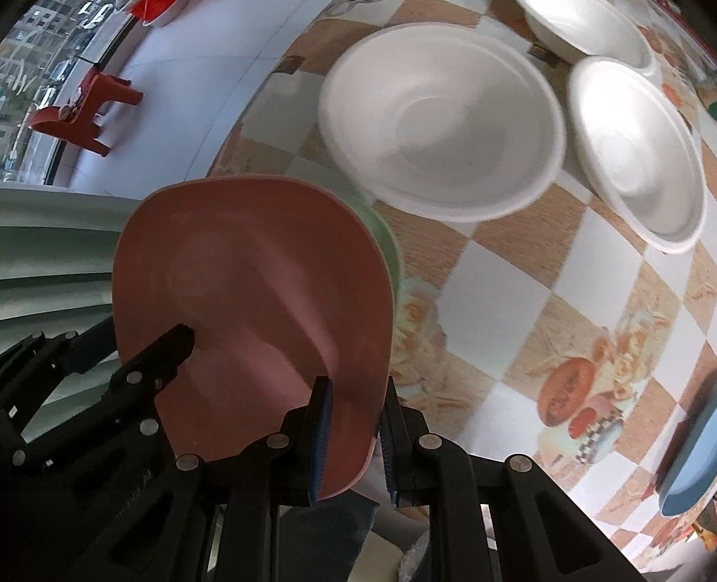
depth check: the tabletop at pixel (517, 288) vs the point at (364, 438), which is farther The tabletop at pixel (517, 288)
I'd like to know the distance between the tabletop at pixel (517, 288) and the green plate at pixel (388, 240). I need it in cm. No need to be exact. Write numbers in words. Nine centimetres
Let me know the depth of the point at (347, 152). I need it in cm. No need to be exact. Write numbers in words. Eighteen centimetres
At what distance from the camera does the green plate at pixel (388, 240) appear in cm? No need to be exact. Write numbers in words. Nineteen centimetres
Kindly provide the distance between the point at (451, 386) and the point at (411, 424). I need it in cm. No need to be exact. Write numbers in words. Ten centimetres
